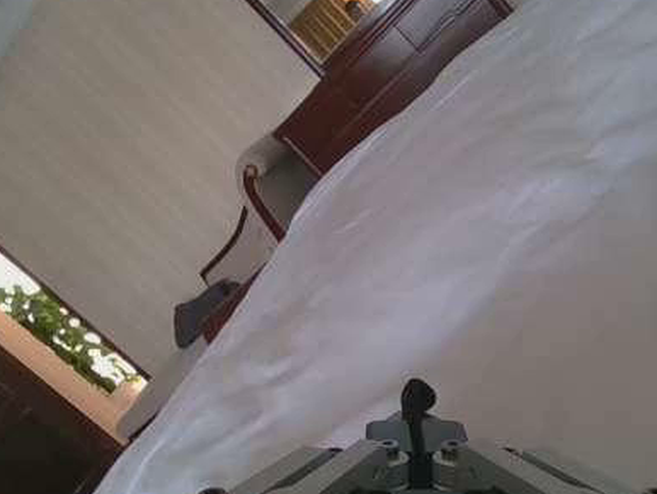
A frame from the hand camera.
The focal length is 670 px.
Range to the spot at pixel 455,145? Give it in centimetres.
About 63.5 centimetres
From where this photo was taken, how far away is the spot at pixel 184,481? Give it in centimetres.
About 46.7 centimetres
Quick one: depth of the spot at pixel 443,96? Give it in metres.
About 1.007 metres
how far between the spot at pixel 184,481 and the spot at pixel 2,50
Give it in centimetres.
About 398.4 centimetres
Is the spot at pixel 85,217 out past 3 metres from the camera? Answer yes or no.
Yes
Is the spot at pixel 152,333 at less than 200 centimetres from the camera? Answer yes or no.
No
